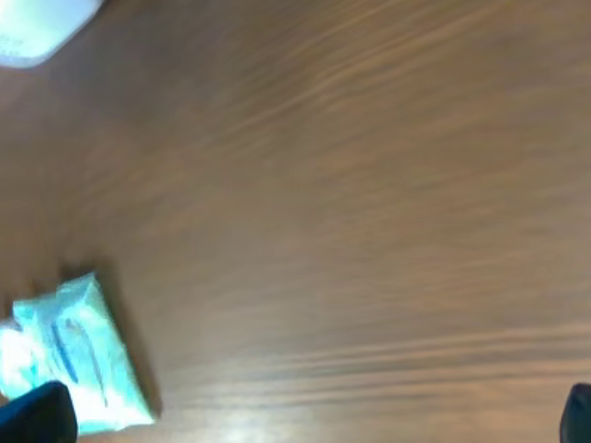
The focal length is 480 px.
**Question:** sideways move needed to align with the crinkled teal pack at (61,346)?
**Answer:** 18.5 centimeters left

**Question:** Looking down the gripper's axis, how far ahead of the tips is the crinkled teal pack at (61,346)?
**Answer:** 21.1 centimeters

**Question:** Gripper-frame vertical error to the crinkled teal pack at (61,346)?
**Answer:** 14.9 centimeters down

